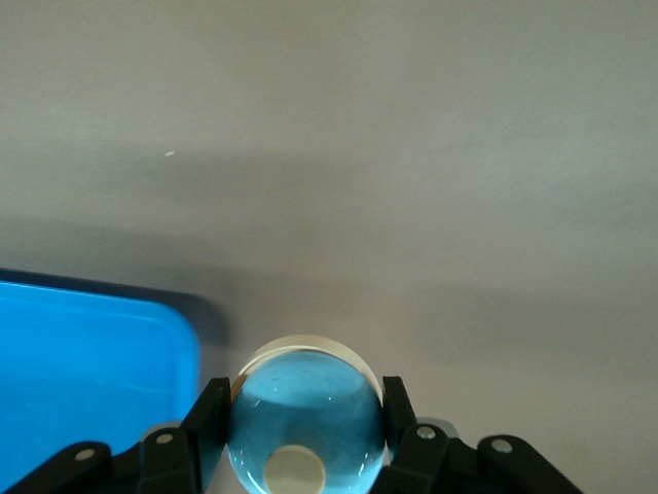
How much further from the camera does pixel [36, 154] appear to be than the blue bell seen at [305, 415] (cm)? Pixel [36, 154] is farther from the camera than the blue bell seen at [305, 415] by 16.7 centimetres.
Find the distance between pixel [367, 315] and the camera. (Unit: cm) From where the picture was taken, pixel [367, 315] is about 30.5 centimetres away.
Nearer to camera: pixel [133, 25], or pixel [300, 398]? Of pixel [133, 25] and pixel [300, 398], the shallower in depth is pixel [300, 398].
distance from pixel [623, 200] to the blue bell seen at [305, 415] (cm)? The actual distance between pixel [623, 200] and the blue bell seen at [305, 415] is close to 27.8 centimetres.
